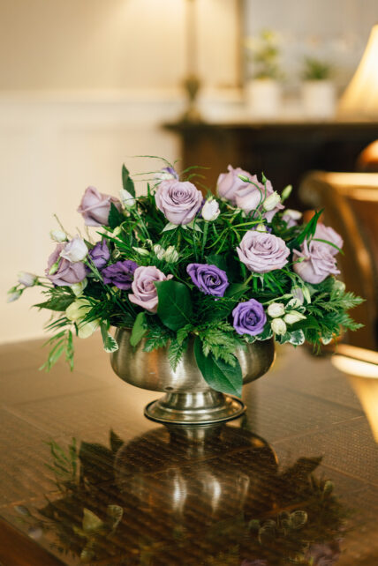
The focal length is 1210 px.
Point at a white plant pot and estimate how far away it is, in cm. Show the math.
Position in the image: (319, 99)
Opposite edges: (315, 80), (322, 118)
Apparent span = sqrt((322 - 315)**2 + (118 - 80)**2) = 39 px
Physical span ~ 12.7 cm
Depth = focal length * physical span / apparent span = 1210 * 12.7 / 39 = 394.0 cm
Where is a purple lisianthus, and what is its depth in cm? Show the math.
Position in the image: (208, 279)
Opposite edges: (187, 266), (225, 289)
Apparent span = sqrt((225 - 187)**2 + (289 - 266)**2) = 44 px
Physical span ~ 5.0 cm
Depth = focal length * physical span / apparent span = 1210 * 5.0 / 44 = 137.5 cm
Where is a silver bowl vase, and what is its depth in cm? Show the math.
Position in the image: (185, 381)
Opposite edges: (114, 370), (260, 376)
Apparent span = sqrt((260 - 114)**2 + (376 - 370)**2) = 146 px
Physical span ~ 17.4 cm
Depth = focal length * physical span / apparent span = 1210 * 17.4 / 146 = 144.2 cm
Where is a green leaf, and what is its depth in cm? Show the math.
Position in the image: (218, 371)
Opposite edges: (194, 349), (240, 392)
Apparent span = sqrt((240 - 194)**2 + (392 - 349)**2) = 63 px
Physical span ~ 7.1 cm
Depth = focal length * physical span / apparent span = 1210 * 7.1 / 63 = 136.4 cm
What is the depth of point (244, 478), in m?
1.293
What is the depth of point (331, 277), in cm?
147.8
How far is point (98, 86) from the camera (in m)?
3.996
